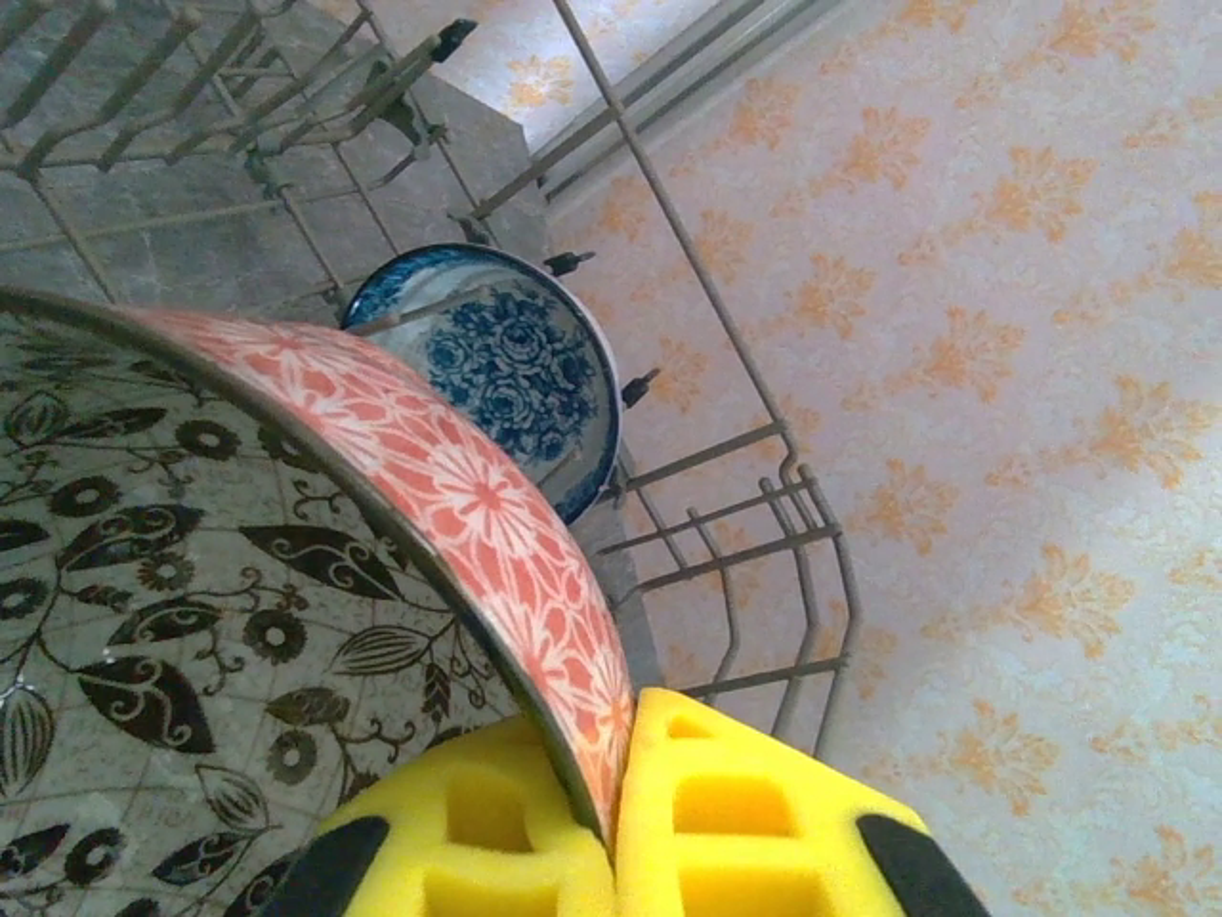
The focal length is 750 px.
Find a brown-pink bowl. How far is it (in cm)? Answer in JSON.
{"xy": [191, 574], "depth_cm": 12.5}
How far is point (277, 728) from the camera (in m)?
0.130
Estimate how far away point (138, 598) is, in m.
0.124
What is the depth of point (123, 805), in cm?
12.5
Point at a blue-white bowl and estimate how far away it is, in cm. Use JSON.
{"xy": [501, 367], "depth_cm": 32.0}
